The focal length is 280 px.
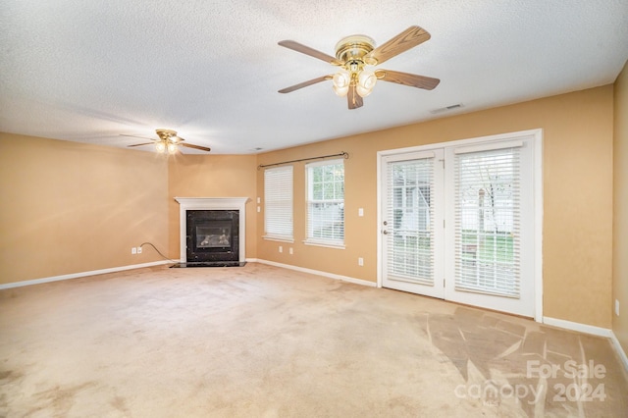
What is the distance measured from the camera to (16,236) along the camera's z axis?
448cm

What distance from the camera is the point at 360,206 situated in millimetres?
4605

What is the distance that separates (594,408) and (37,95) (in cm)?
537

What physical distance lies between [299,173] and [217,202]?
2.04 meters

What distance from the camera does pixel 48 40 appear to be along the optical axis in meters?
1.99

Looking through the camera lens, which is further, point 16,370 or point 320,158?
point 320,158

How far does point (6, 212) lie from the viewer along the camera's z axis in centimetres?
441

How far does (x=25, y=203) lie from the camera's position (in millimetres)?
4559

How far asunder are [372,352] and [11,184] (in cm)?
587

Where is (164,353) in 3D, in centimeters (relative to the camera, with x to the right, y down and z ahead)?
(-128, 124, 242)

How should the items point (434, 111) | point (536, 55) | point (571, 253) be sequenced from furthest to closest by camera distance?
point (434, 111) → point (571, 253) → point (536, 55)

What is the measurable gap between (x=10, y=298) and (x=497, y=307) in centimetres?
637

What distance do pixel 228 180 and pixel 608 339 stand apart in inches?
248

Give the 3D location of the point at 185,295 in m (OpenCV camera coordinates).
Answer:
(-1.82, 1.23, 4.00)

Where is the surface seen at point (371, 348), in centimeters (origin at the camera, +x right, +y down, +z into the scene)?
(51, 124, 250)

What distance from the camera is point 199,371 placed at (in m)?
2.16

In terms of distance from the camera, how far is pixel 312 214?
213 inches

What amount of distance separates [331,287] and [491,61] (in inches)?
135

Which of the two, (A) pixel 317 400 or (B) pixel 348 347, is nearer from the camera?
(A) pixel 317 400

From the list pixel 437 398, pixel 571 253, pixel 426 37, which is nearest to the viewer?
pixel 426 37

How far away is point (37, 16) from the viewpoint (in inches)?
68.1

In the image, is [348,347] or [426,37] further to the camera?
[348,347]

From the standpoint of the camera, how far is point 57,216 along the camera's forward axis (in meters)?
4.86
